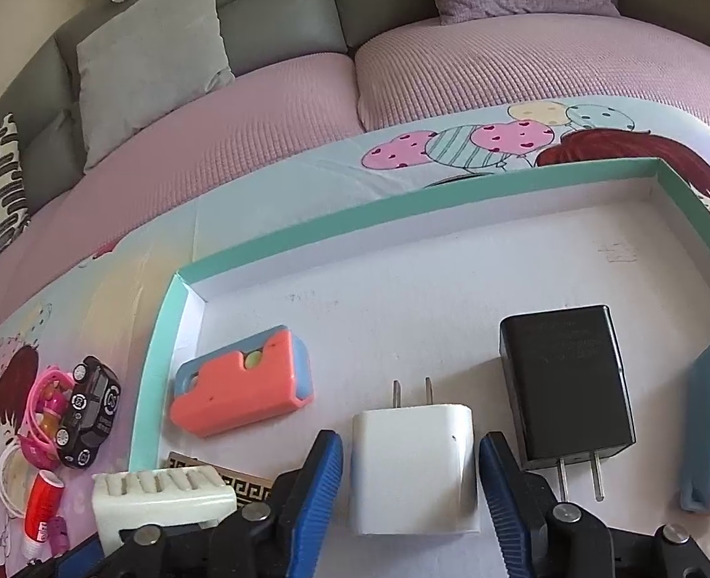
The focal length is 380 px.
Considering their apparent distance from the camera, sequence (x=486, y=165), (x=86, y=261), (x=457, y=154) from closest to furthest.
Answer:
(x=486, y=165), (x=457, y=154), (x=86, y=261)

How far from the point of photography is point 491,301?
163mm

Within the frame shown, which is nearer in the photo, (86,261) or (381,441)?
(381,441)

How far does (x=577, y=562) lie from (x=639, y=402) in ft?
0.31

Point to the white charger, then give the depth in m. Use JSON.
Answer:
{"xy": [414, 470], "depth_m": 0.102}

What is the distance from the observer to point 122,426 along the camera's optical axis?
0.645 feet

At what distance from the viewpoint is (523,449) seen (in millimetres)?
104

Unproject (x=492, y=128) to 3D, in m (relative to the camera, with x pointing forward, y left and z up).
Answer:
(0.264, -0.101, 0.128)

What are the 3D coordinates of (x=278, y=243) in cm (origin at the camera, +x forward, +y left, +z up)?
(20.1, 4.1, 2.5)

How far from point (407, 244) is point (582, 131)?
0.563ft

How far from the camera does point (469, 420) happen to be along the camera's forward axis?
112mm

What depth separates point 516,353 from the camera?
0.11 metres

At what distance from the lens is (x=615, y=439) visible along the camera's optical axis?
3.49 inches

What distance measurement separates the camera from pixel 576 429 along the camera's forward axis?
3.74 inches

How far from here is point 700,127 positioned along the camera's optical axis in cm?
21.5

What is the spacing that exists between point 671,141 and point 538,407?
0.848 ft

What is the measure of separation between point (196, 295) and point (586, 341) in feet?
0.68

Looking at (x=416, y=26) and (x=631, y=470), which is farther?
(x=416, y=26)

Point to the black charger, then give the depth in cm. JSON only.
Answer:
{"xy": [564, 384], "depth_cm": 10.4}
